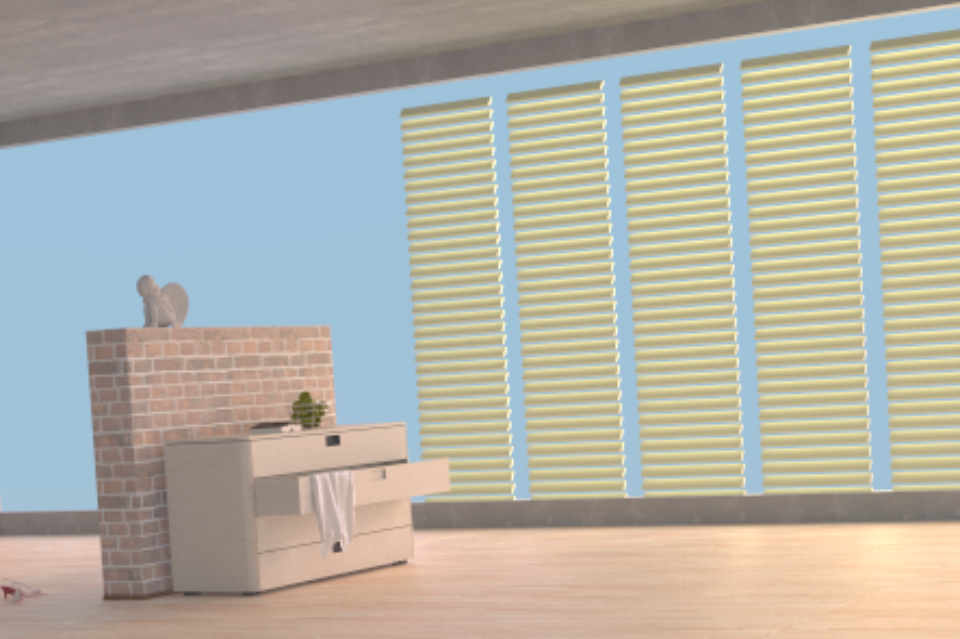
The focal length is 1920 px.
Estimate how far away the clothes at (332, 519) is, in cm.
744.8
